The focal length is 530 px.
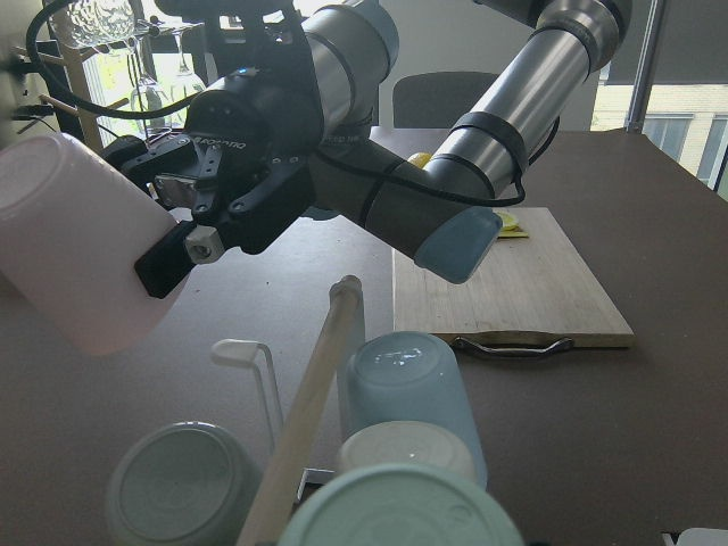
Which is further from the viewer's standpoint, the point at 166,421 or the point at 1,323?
the point at 1,323

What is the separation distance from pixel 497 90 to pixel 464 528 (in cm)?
37.3

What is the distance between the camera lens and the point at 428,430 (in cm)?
23.4

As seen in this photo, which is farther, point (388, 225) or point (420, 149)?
point (420, 149)

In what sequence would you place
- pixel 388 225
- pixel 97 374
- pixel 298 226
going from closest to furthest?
pixel 388 225 < pixel 97 374 < pixel 298 226

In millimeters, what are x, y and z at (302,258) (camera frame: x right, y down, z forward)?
(-84, -23, 711)

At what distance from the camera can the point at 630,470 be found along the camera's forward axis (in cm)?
40.2

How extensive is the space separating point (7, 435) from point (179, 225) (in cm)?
31.3

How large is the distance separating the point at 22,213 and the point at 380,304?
0.43m

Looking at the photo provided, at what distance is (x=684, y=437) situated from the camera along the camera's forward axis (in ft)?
1.41

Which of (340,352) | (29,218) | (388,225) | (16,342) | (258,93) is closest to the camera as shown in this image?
(29,218)

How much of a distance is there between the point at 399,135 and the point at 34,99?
766 millimetres

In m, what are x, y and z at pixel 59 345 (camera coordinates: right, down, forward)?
(-0.318, 0.072, 0.551)

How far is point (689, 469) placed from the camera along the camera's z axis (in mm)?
401

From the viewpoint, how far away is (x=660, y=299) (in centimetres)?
60.8

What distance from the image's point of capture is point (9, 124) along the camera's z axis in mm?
976

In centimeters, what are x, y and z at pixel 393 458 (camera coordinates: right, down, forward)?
(1.2, 7.6, 21.9)

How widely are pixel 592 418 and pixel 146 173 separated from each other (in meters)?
0.39

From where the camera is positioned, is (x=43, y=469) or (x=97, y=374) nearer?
(x=43, y=469)

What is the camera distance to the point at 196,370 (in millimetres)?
512

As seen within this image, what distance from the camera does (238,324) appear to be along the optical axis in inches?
22.75

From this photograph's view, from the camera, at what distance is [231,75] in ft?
1.03

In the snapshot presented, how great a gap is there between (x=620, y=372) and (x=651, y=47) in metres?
0.96
